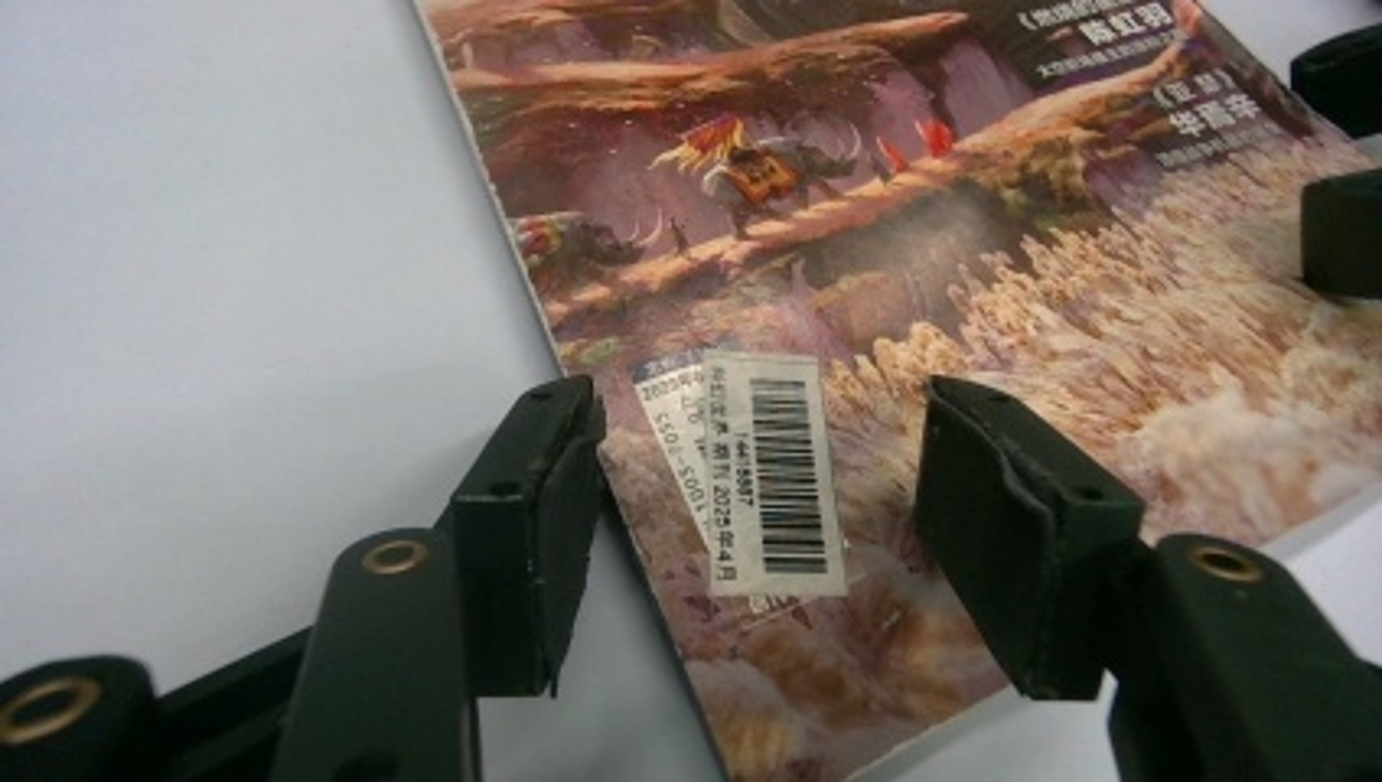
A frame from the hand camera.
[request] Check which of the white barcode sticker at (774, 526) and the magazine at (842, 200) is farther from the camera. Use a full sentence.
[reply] Of the white barcode sticker at (774, 526) and the magazine at (842, 200), the one farther from the camera is the magazine.
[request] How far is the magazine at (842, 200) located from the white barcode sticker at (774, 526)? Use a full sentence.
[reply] Between the magazine at (842, 200) and the white barcode sticker at (774, 526), the distance is 67 millimeters.
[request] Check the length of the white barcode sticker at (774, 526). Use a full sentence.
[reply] The actual length of the white barcode sticker at (774, 526) is close to 35 millimeters.
